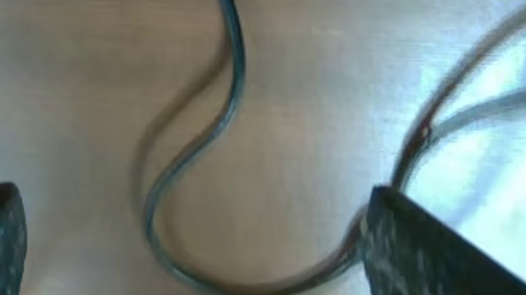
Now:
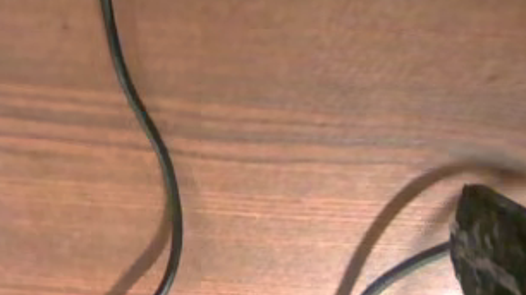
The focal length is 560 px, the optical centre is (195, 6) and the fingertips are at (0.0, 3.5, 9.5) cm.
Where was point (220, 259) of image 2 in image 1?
[290, 76]
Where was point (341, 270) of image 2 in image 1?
[433, 85]
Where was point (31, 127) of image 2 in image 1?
out of view
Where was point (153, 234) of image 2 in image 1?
[210, 51]
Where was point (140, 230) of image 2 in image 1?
[194, 48]
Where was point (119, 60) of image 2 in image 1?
out of view
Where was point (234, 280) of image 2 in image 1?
[306, 95]
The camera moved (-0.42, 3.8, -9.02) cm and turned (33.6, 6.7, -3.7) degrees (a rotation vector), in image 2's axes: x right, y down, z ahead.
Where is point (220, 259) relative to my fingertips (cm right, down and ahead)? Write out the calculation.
Same point in image 1: (290, 76)
Lens distortion: small
Corrected for the turn = (290, 76) rotated by (-33.6, -6.7, 3.7) degrees = (221, 490)
Parallax in y = 490 - 259 = 231 px
Pixels from centre = 490 - 6 = 484 px
Depth = (focal length × move down - pixels from centre × move ahead) / parallax = (560 × 3.8 - 484 × (-9.02)) / 231 = (2128 - (-4365.68)) / 231 = 6493.68 / 231 = 28.1 cm
Right of the camera = (x - centre x) × depth / focal length = (220 - 195) × 28.1 / 560 = 1.3 cm
Down from the camera = (y - centre y) × depth / focal length = (259 - 6) × 28.1 / 560 = 12.7 cm
Offset = (right, down, depth) - fingertips = (1.3, 12.7, 28.1) - (0.0, 3.5, 9.5) = (1.3, 9.2, 18.6) cm
Is that point where the fingertips would close? no
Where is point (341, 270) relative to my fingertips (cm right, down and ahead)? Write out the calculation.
Same point in image 1: (433, 85)
Lens distortion: small
Corrected for the turn = (433, 85) rotated by (-33.6, -6.7, 3.7) degrees = (401, 508)
Parallax in y = 508 - 270 = 238 px
Pixels from centre = 508 - 6 = 502 px
Depth = (focal length × move down - pixels from centre × move ahead) / parallax = (560 × 3.8 - 502 × (-9.02)) / 238 = (2128 - (-4528.04)) / 238 = 6656.04 / 238 = 28.0 cm
Right of the camera = (x - centre x) × depth / focal length = (341 - 195) × 28.0 / 560 = 7.3 cm
Down from the camera = (y - centre y) × depth / focal length = (270 - 6) × 28.0 / 560 = 13.2 cm
Offset = (right, down, depth) - fingertips = (7.3, 13.2, 28.0) - (0.0, 3.5, 9.5) = (7.3, 9.7, 18.5) cm
Is that point where the fingertips would close? no
